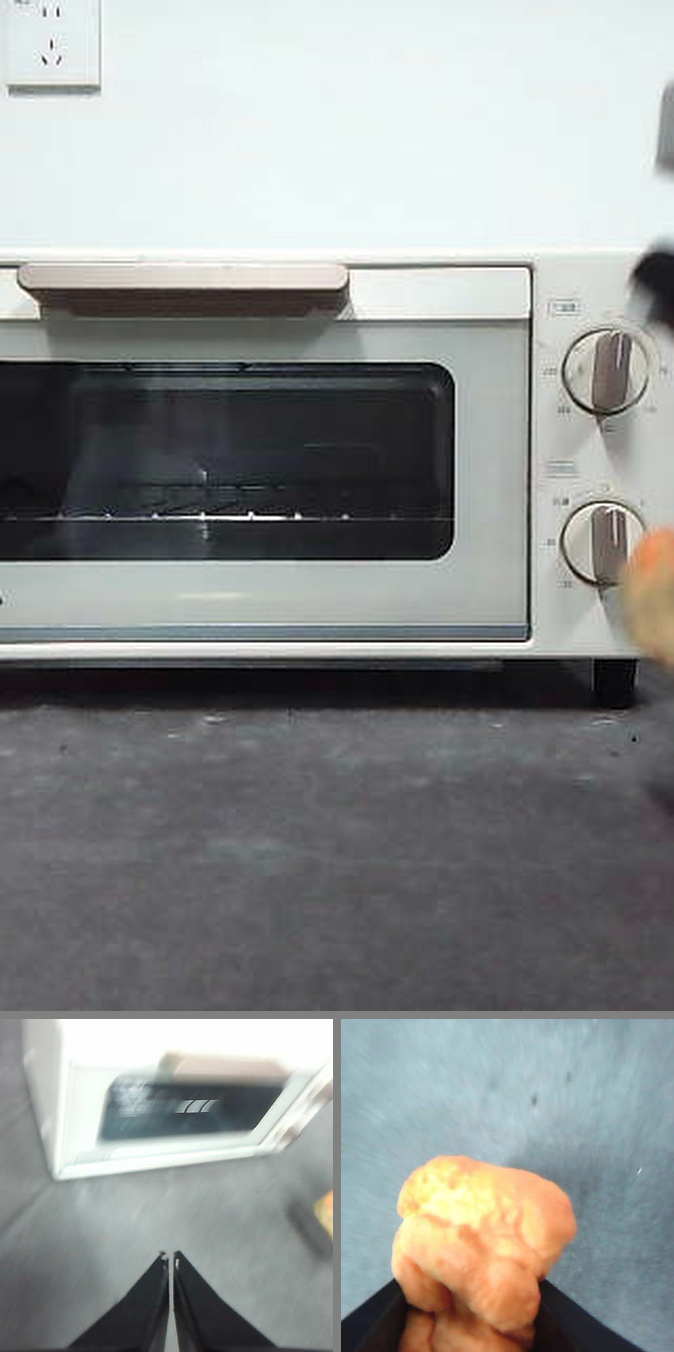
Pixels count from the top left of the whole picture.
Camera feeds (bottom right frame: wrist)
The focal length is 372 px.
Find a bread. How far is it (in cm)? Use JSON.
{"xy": [477, 1235], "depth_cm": 9.2}
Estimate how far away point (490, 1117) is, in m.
0.204
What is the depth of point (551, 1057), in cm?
20.6
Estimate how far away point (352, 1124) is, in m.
0.214
